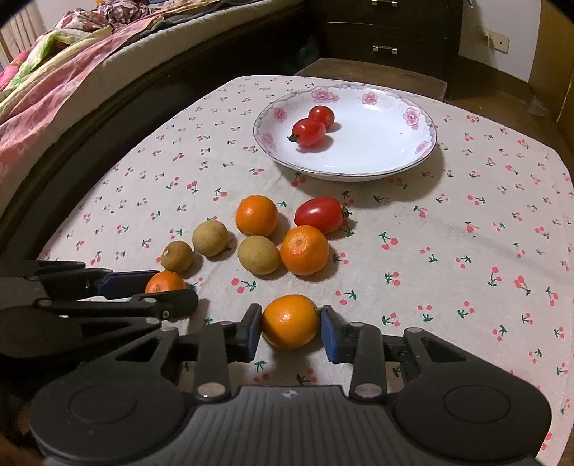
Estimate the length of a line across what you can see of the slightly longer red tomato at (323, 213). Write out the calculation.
True span ≈ 3.5 cm
Edges: (299, 207), (342, 219)
Span in the image = √((342 - 299)² + (219 - 207)²) = 45 px
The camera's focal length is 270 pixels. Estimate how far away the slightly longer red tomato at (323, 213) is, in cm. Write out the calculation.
Depth = focal length × true span / span in the image = 270 × 3.5 / 45 = 21.0 cm
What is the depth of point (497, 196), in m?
0.204
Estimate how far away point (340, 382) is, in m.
0.150
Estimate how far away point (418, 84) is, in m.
0.373
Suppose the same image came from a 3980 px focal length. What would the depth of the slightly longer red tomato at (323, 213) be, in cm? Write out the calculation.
Depth = focal length × true span / span in the image = 3980 × 3.5 / 45 = 309.6 cm
